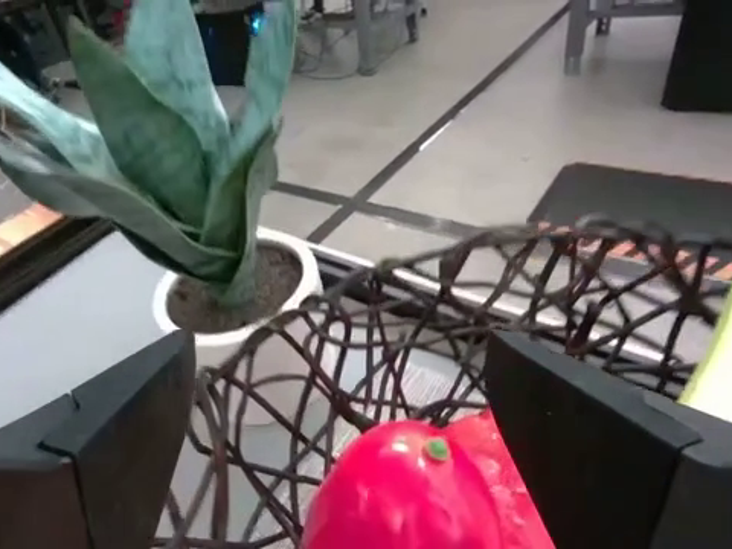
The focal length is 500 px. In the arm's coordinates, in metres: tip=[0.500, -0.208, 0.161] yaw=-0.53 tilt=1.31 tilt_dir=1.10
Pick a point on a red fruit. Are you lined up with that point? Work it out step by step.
Red fruit: pixel (403, 497)
Where the gripper would land if lowered vertically: (375, 454)
Offset right in the image ≈ 0.005 m
Offset up in the image ≈ -0.012 m
Image right, in the arm's axes = (cos(yaw), sin(yaw)) = (cos(-0.53), sin(-0.53)) = (0.863, -0.506)
Image up, in the arm's axes = (-sin(yaw), cos(yaw)) = (0.506, 0.863)
Move = offset right * image right + offset up * image up = 0.005 * (0.863, -0.506) + (-0.012) * (0.506, 0.863) = (-0.002, -0.013) m
Target = tip + move = (0.500, -0.208) + (-0.002, -0.013) = (0.498, -0.221) m
Distance to move = sqrt((-0.002)^2 + (-0.013)^2) = 0.013 m
Lined up (within 0.02 m)? 0.013 < 0.02, so yes
